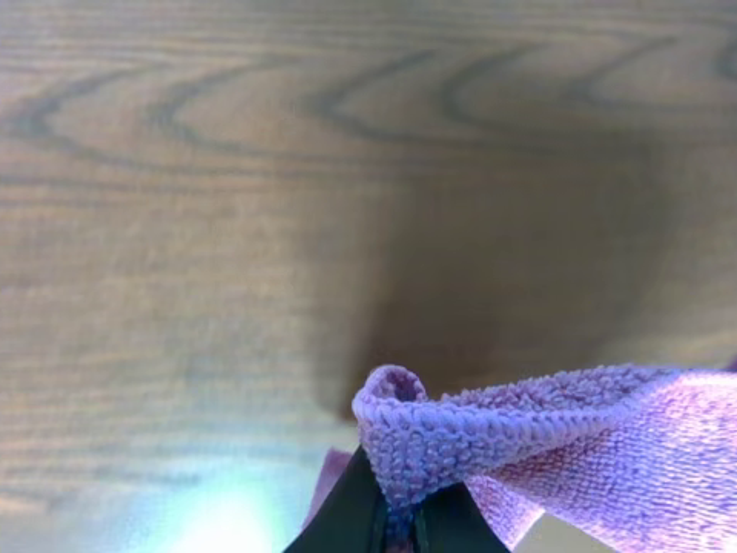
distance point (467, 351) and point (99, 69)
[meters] 0.325m
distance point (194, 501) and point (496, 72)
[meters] 0.373m
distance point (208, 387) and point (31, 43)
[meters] 0.267m
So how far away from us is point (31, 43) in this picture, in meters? 0.356m
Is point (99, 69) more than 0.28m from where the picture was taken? Yes
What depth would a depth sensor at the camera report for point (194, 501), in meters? 0.332m
